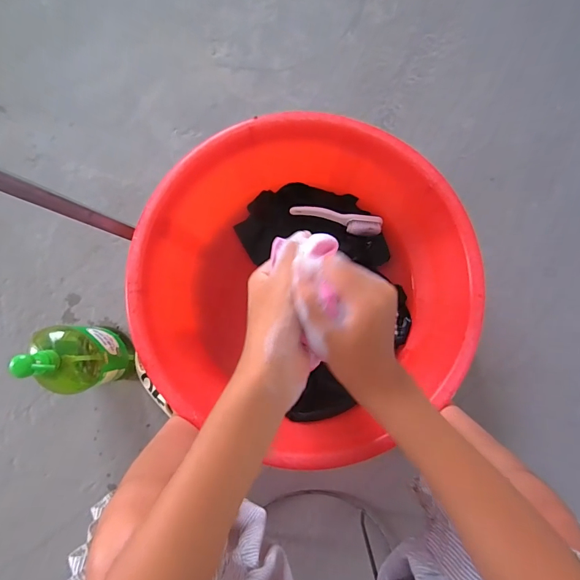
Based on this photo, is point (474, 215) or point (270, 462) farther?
point (474, 215)

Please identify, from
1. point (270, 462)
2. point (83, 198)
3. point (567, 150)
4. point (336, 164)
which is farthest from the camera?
point (567, 150)

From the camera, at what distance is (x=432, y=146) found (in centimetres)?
82.0

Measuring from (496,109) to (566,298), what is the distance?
46.1cm

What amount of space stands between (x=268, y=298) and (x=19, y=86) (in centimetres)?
92.9

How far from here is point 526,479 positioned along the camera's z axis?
0.35 metres

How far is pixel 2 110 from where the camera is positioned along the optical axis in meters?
0.79

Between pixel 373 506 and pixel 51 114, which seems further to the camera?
pixel 51 114

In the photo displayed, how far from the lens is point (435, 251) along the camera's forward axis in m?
0.67

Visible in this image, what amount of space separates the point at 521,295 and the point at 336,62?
67.5cm

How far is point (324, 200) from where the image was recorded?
30.59 inches

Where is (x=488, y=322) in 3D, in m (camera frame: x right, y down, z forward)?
(0.434, 0.070, 0.791)

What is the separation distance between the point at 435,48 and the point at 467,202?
39.5 centimetres

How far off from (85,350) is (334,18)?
2.958 feet

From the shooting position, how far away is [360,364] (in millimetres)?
250

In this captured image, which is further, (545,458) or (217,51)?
(217,51)

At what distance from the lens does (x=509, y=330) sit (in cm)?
78.1

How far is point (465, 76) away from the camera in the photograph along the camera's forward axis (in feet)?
2.81

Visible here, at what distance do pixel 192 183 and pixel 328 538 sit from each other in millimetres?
735

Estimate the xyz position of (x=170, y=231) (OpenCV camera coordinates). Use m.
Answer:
(-0.210, -0.103, 0.633)

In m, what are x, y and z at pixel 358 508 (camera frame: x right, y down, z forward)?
(0.137, 0.437, 0.723)

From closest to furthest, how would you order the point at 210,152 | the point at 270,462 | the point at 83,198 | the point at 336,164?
the point at 270,462, the point at 210,152, the point at 336,164, the point at 83,198

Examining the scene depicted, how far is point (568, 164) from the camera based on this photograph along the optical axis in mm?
852
